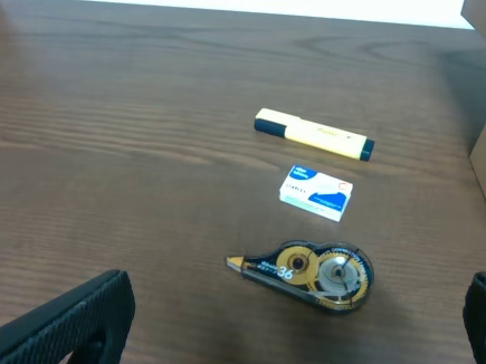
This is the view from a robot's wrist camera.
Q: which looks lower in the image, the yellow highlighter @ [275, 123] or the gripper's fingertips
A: The gripper's fingertips
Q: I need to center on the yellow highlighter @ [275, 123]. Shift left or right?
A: Left
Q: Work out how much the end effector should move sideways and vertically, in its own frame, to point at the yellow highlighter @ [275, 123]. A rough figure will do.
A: 1 in to the left and 2 in down
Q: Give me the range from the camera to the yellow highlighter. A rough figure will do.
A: 14 in
